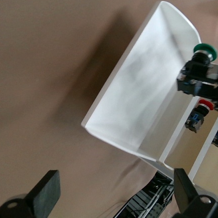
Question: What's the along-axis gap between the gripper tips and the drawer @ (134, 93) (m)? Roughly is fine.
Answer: 0.23 metres

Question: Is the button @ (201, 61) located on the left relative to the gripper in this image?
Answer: No

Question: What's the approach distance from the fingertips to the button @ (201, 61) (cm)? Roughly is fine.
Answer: 16 centimetres

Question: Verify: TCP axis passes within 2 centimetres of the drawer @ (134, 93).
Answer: No

